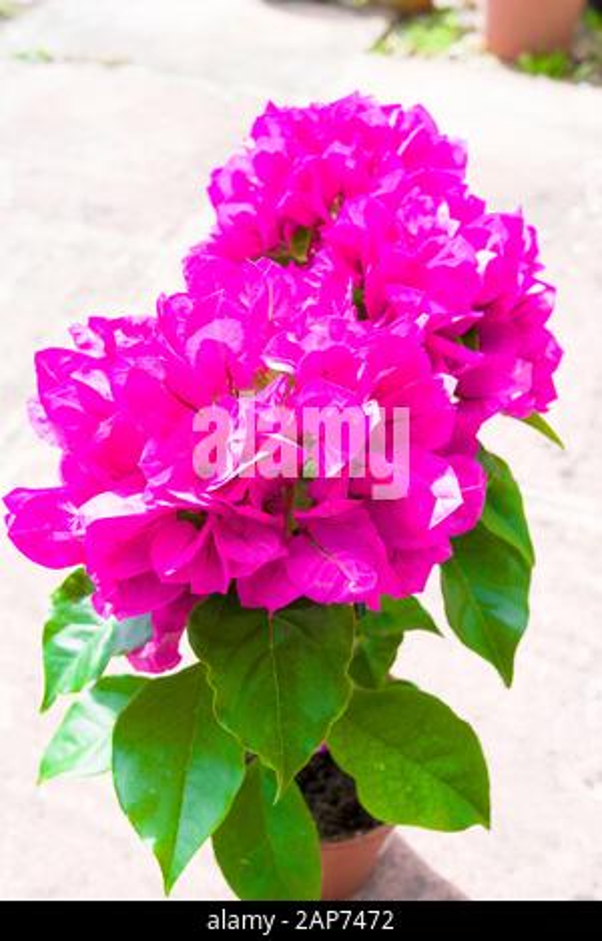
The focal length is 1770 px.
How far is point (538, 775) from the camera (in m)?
1.036
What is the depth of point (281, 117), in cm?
78.5
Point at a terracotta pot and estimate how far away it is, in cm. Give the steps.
Pixel: (350, 863)
Edges: (322, 897), (384, 827)
Size in pixels = √((384 - 322)² + (897 - 827)²) = 94 px
Physical size ≈ 5.0 cm
Distance = focal length · physical size / size in pixels = 1770 · 5.0 / 94 = 94.1 cm
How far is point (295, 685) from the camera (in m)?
0.700
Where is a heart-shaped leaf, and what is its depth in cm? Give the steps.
Pixel: (175, 767)
Edges: (169, 889), (173, 675)
Size in pixels = √((173 - 169)² + (889 - 675)²) = 214 px
Physical size ≈ 9.1 cm
Distance = focal length · physical size / size in pixels = 1770 · 9.1 / 214 = 75.3 cm
